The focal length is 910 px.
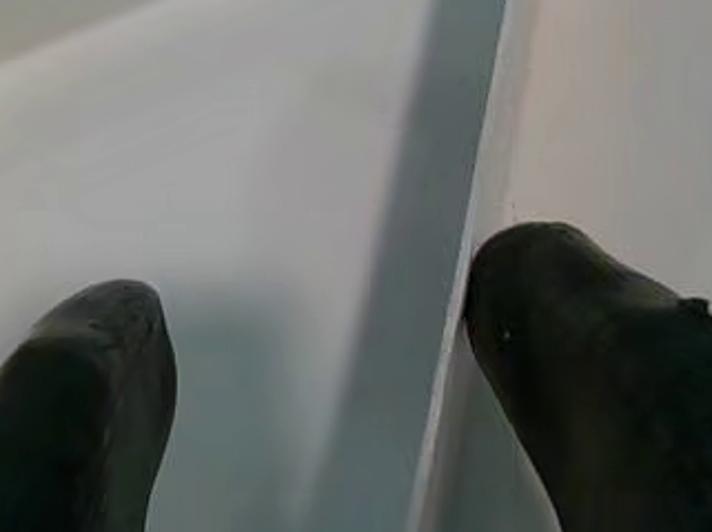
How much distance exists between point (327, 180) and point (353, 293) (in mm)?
22

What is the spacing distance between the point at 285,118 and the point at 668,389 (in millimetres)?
104

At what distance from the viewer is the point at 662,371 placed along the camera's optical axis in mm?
74

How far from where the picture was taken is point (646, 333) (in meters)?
0.077

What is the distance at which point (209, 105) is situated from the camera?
6.67 inches

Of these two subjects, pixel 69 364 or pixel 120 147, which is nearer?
pixel 69 364

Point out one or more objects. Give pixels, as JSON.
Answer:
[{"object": "rib", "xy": [475, 198]}]

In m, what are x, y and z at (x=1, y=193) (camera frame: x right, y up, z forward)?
(-0.071, 0.014, 0.173)

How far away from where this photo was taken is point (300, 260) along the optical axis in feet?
0.485

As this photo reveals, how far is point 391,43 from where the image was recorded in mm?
165

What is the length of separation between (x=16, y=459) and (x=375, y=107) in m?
0.107

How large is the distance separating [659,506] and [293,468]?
0.068m

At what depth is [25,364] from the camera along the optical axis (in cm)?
7.4

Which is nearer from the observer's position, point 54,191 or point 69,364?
point 69,364

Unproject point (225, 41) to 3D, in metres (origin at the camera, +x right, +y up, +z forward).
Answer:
(-0.026, 0.045, 0.175)

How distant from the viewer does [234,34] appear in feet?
0.574

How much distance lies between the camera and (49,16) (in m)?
0.180
